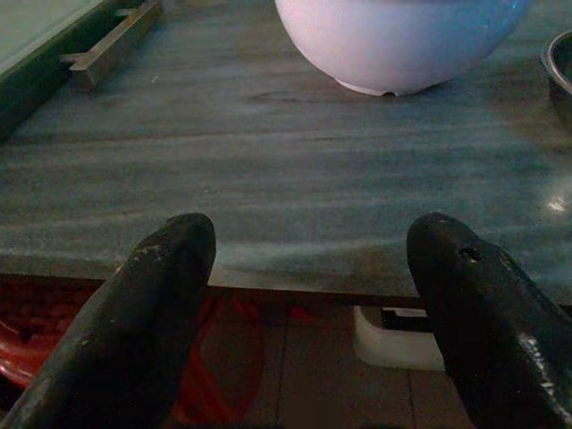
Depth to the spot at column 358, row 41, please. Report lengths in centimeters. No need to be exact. 16 cm from the camera.
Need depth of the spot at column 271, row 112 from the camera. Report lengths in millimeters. Looks like 202 mm.
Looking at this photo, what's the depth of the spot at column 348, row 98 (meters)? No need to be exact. It's 0.21 m away.
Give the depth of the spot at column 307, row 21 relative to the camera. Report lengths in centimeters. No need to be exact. Roughly 17 cm.
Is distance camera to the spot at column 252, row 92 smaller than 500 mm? yes
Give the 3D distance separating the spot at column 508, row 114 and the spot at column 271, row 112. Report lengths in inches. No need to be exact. roughly 5 in
